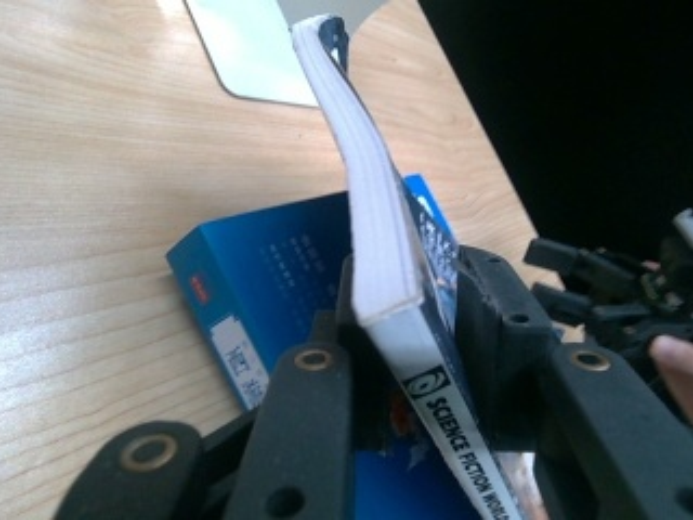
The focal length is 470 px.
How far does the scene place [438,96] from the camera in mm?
504

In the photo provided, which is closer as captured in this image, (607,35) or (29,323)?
(29,323)

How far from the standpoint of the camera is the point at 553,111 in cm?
99.5

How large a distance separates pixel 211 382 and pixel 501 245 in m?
0.343

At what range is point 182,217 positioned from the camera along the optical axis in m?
0.224

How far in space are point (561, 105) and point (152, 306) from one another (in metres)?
1.019

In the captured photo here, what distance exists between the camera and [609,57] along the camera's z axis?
3.013 ft

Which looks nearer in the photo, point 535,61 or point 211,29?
point 211,29

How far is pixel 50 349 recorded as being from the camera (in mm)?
168

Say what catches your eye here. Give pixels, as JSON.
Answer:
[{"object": "page block", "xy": [380, 217]}]

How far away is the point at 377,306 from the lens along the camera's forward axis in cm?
6.5

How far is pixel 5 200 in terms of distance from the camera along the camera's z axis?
0.580 ft

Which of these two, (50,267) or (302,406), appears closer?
(302,406)

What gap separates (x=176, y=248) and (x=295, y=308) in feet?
0.167

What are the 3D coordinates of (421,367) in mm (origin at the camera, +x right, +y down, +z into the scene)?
(11, 16, 71)

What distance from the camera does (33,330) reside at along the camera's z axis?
0.166 meters

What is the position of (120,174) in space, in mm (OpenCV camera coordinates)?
(-99, -38, 212)

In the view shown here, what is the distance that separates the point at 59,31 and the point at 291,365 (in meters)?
0.225
